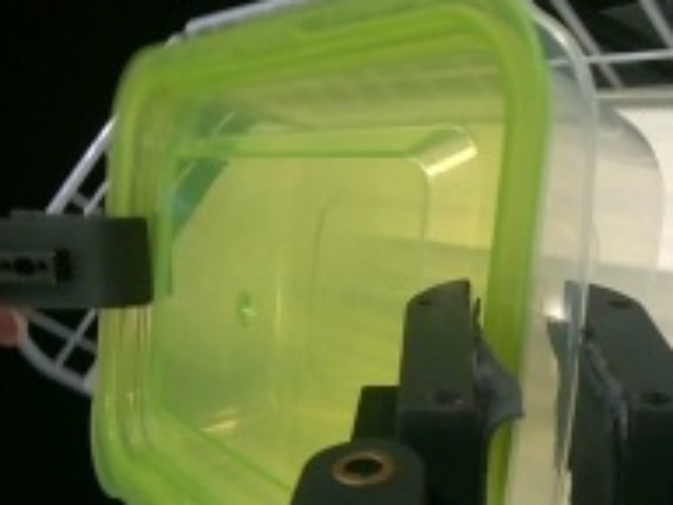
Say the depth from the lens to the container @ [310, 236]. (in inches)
7.2

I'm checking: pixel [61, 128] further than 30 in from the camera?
yep

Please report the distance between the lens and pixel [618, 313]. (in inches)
3.6

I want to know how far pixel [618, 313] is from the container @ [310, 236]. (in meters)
0.102

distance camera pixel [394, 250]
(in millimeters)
168

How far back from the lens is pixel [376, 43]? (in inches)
5.0

